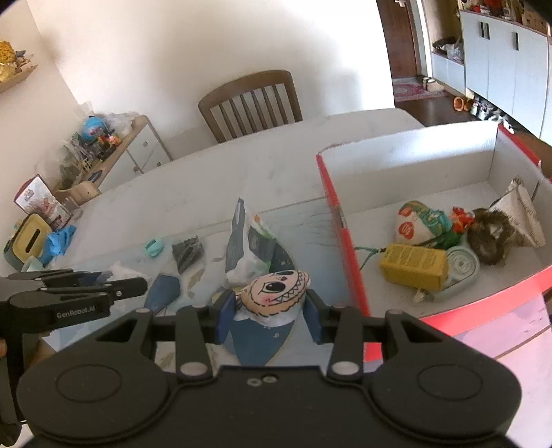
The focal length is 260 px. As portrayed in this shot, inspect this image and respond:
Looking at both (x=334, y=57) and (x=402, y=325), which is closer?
(x=402, y=325)

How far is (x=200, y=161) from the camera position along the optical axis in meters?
0.605

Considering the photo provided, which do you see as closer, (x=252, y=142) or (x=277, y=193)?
(x=277, y=193)

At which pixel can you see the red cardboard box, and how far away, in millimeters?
[340,221], 223 millimeters

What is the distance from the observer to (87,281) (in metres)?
0.215

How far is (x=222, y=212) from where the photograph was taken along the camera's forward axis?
1.463 ft

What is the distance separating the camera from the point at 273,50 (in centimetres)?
95.8

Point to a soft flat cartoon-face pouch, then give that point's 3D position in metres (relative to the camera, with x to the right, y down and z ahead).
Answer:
(276, 293), at (0.003, 0.029, 0.127)

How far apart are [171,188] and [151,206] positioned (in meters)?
0.065

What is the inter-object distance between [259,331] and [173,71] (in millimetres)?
1239

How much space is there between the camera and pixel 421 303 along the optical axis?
0.233 m

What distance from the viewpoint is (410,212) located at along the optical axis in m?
0.268

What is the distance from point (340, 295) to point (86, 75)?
154.1 cm

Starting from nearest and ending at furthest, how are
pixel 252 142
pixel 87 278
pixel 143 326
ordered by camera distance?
pixel 143 326, pixel 87 278, pixel 252 142

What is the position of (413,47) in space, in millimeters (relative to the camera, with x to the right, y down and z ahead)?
(1614, -2127, 1977)

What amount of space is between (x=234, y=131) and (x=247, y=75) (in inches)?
11.69

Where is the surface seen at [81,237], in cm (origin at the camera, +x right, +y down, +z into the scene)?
(-55.2, 0.5, 60.3)

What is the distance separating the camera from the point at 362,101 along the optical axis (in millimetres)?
1147

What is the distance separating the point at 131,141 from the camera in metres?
1.007
